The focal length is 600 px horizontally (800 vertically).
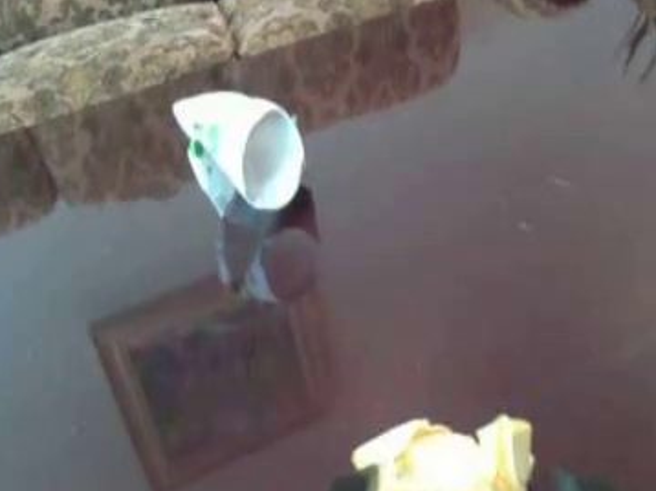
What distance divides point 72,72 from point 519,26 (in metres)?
0.86

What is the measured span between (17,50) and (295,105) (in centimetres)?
112.6

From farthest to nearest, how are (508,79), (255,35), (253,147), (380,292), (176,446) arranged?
(255,35) → (508,79) → (253,147) → (380,292) → (176,446)

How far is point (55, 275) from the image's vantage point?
50.5 cm

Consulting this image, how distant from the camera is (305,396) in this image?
0.34 m

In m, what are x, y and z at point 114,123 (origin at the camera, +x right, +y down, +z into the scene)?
(-0.243, -0.105, 0.751)

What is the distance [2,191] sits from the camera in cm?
65.9

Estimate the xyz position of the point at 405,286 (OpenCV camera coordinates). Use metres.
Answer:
(0.052, 0.020, 0.395)

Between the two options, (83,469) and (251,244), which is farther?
(251,244)

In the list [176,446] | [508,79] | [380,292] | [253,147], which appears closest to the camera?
[176,446]

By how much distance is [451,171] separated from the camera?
0.50 meters

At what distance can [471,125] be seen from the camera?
560 mm

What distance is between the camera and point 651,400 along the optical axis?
27.3cm

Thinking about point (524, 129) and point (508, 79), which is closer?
point (524, 129)

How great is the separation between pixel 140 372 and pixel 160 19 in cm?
120.5

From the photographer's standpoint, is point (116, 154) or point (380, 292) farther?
point (116, 154)

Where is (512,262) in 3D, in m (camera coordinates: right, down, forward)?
(0.124, 0.008, 0.389)

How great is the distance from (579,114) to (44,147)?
22.86 inches

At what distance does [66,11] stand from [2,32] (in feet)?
0.50

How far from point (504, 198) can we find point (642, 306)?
14.4 centimetres

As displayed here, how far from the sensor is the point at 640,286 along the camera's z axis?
1.109 ft

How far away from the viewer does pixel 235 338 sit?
392 millimetres

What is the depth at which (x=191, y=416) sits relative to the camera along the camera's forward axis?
13.76 inches
